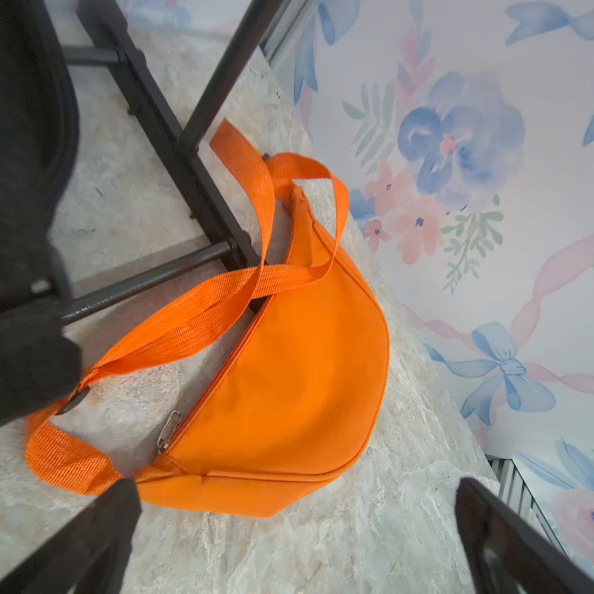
[request] remaining fingertip advance to the bag at <281, 370>? A rough figure will do. Write numbers in words.
[reply] one hundred seventy millimetres
[request] Could you tell me how far to the left or right the bag at <281, 370> is from the fingers? A rough figure will do. Write numbers in words.
[reply] left: fourteen millimetres
